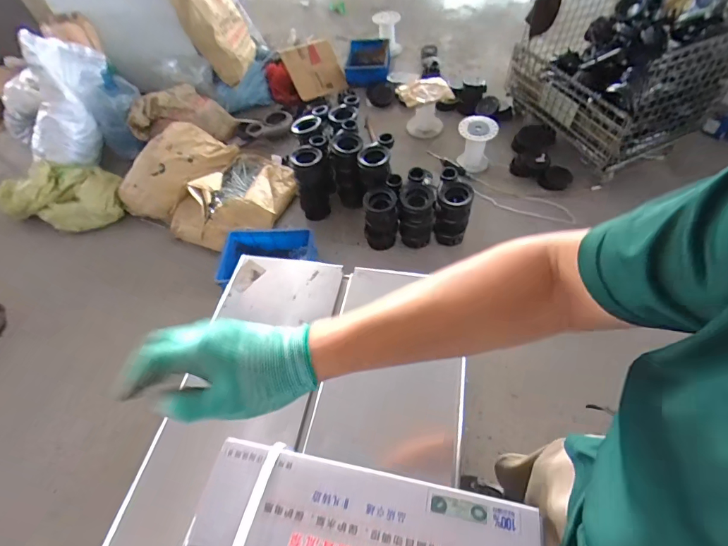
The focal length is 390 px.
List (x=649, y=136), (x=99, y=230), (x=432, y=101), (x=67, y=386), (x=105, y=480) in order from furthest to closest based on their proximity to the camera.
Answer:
(x=432, y=101)
(x=99, y=230)
(x=649, y=136)
(x=67, y=386)
(x=105, y=480)

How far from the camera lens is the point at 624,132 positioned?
5.409ft

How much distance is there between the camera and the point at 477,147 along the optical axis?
2011 millimetres

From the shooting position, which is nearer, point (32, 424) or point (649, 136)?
point (32, 424)

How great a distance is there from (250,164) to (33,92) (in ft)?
3.772

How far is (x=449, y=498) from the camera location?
0.461m

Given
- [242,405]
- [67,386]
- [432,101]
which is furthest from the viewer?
[432,101]

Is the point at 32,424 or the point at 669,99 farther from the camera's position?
the point at 669,99

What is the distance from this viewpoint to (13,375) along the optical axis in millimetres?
1507

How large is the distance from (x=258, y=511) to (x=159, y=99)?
216.9cm

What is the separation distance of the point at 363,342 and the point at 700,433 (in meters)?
0.228

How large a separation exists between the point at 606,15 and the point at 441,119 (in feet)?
3.302

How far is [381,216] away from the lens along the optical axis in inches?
66.70

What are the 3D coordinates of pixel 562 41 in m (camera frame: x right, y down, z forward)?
(1.056, -1.229, 2.099)

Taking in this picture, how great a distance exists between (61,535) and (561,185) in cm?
234.6

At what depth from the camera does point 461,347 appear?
0.369 m

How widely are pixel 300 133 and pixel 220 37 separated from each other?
810 millimetres

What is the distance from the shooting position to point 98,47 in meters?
2.038

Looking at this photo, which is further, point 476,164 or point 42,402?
point 476,164

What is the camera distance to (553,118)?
6.459ft

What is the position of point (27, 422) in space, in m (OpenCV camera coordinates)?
(-1.226, 0.543, 1.436)

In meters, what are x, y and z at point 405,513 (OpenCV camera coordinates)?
(0.048, 0.276, 0.453)

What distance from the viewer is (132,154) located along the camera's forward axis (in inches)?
86.44
